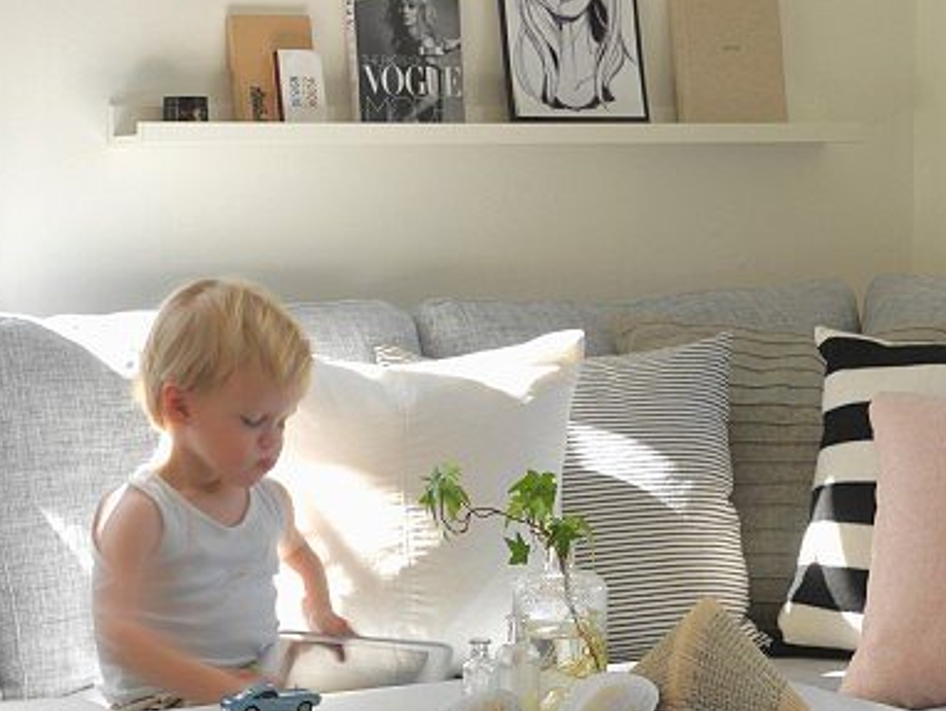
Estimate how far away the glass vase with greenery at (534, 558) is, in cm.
257.0
